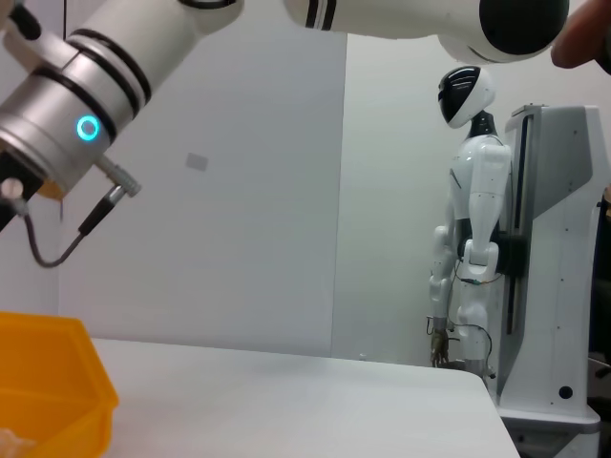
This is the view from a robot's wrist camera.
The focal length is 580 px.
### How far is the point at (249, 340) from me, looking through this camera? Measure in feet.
2.7

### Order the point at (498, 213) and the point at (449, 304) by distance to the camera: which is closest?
point at (498, 213)

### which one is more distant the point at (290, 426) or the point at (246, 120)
point at (246, 120)

